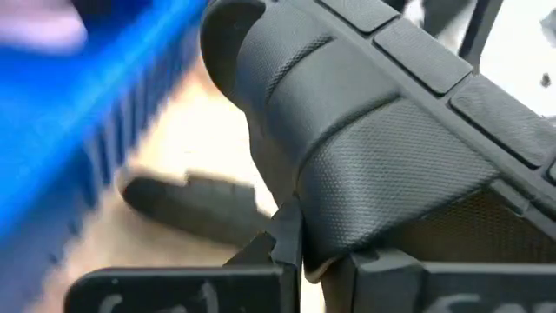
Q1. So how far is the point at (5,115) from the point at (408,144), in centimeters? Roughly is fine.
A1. ~46 centimeters

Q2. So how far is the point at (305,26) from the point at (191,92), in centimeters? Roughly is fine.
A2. ~43 centimeters

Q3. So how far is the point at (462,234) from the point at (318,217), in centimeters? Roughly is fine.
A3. ~4 centimeters

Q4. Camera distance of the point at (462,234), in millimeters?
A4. The camera is 72 millimeters from the point at (462,234).

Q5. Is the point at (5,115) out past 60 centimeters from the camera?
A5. No.

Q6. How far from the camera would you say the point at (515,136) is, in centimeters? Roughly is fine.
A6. Close to 7 centimeters.

